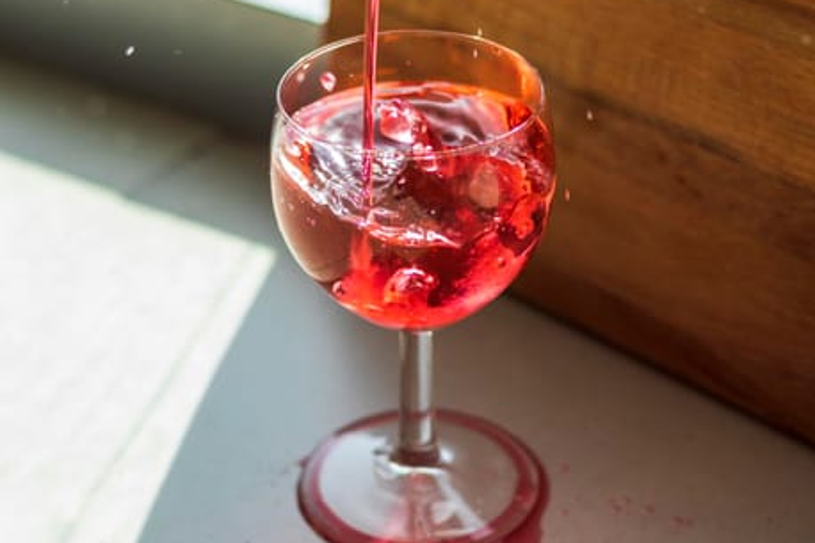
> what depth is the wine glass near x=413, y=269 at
It's roughly 28.0 inches from the lens.
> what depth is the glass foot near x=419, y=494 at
It's roughly 30.7 inches from the lens.
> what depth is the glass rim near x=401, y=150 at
It's roughly 29.0 inches from the lens.
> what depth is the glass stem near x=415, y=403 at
It's roughly 30.7 inches from the lens.
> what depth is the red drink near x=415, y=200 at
It's roughly 27.9 inches from the lens.
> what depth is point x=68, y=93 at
It's roughly 37.1 inches from the lens.
